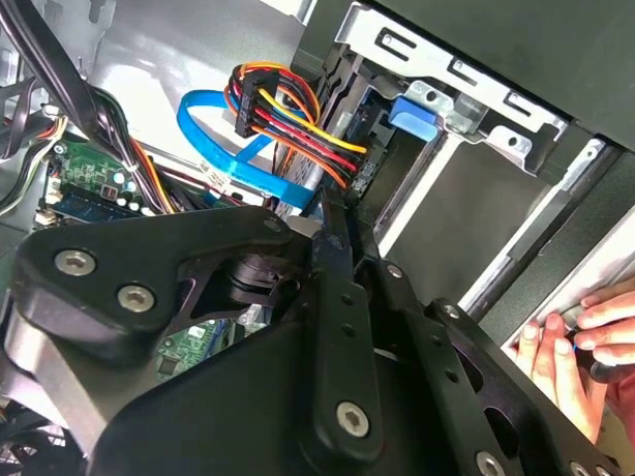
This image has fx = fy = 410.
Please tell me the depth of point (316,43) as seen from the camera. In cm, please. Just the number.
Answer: 12.0
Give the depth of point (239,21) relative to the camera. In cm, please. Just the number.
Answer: 26.4
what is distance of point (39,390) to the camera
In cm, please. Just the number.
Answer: 7.3
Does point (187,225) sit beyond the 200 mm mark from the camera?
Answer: No
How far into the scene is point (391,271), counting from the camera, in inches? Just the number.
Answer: 5.1
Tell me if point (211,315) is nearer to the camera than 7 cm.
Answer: No
